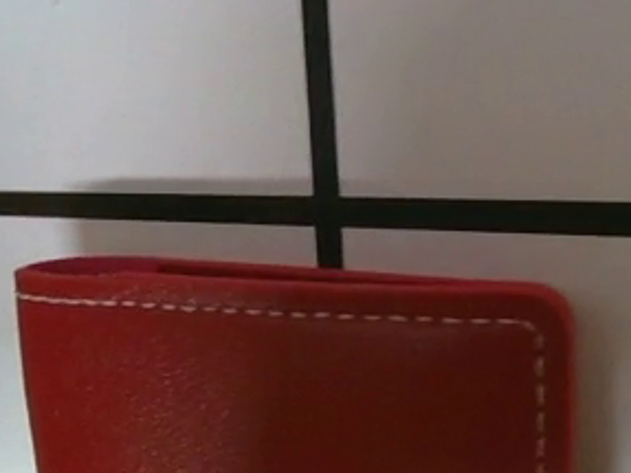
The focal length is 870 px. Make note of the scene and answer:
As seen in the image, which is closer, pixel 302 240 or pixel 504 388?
pixel 504 388

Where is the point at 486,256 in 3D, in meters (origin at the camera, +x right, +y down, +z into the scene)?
(0.021, 0.002, 0.103)

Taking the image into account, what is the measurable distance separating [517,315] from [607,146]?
0.073ft

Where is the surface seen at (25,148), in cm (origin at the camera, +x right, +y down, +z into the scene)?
(-4.3, -1.3, 13.5)

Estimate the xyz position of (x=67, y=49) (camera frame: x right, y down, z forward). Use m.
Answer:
(-0.035, -0.027, 0.128)

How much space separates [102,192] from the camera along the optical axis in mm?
130

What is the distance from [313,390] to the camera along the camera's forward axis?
0.099 metres

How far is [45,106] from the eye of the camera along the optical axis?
0.132 metres

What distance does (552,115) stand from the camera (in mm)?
96

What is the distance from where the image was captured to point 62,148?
0.132 meters

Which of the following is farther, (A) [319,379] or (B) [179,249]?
(B) [179,249]

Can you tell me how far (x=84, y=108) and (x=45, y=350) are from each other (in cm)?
3.5

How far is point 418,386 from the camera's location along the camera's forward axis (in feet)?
0.308

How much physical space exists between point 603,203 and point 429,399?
0.029 metres

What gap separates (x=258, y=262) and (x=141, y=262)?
18 mm

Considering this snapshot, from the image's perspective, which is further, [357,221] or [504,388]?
[357,221]

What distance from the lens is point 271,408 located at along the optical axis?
0.102 meters

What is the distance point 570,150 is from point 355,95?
2.8 cm

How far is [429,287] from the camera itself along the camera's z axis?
0.306ft

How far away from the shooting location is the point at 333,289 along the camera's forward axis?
9.7cm

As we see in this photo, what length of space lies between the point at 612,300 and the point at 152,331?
5.5 cm
